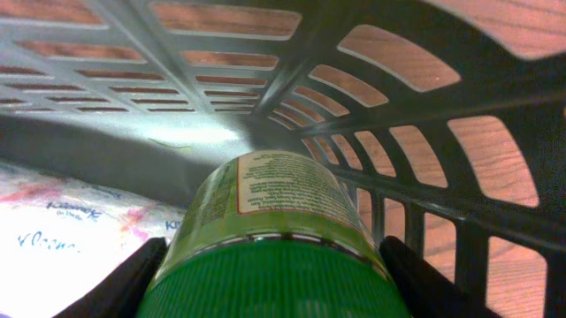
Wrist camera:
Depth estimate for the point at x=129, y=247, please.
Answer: around 0.154 meters
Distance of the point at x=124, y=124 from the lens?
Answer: around 0.193 meters
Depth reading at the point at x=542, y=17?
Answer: around 0.250 meters
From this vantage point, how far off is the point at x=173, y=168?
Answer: around 0.204 meters
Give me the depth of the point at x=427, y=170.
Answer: around 0.248 meters
